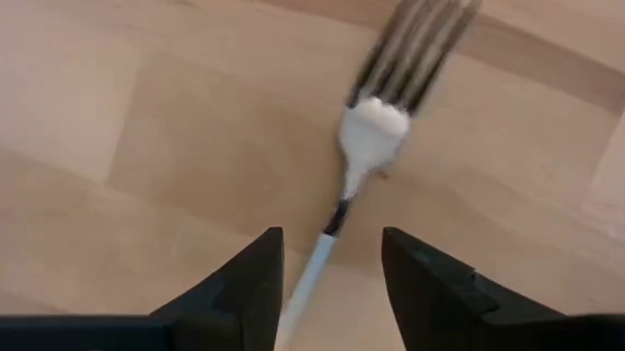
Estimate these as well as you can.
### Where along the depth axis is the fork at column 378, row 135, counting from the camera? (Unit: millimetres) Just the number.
117

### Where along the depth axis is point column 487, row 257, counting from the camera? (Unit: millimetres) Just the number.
123

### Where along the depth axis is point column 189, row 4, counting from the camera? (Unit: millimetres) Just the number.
110

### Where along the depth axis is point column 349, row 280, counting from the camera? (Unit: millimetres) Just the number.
122

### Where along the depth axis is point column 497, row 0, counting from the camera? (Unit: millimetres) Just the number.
113

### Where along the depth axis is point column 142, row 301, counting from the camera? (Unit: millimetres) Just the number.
120

